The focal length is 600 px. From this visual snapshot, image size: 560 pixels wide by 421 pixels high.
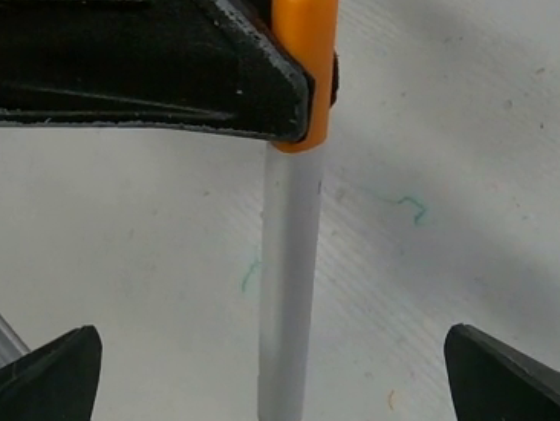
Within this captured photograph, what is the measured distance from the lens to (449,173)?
28.3 cm

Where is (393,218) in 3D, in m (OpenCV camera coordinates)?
(0.055, 0.004, 0.293)

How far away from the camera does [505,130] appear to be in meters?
0.273

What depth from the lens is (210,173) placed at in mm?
336

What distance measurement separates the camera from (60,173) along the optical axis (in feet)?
1.252

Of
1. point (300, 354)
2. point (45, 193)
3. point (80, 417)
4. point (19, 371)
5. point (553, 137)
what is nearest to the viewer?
point (19, 371)

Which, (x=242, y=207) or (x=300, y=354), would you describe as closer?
(x=300, y=354)

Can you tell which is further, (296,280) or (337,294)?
(337,294)

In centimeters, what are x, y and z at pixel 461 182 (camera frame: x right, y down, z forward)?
(8.4, -1.3, 28.0)

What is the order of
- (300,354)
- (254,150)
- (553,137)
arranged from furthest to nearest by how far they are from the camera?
1. (254,150)
2. (553,137)
3. (300,354)

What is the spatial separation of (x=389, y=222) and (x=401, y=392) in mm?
83

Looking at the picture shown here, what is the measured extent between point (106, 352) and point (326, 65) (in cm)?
29.7

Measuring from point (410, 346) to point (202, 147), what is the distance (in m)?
0.154

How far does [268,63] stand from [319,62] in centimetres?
1.2

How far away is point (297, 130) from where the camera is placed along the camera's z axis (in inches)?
4.55

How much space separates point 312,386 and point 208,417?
0.222 feet

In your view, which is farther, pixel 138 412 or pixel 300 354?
pixel 138 412

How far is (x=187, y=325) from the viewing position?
0.342 meters

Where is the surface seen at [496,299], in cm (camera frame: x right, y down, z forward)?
(9.9, 4.1, 27.3)

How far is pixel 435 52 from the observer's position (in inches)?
11.26

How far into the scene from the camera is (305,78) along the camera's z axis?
0.113 meters

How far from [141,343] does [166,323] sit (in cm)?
2.2

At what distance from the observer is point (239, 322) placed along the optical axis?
328mm
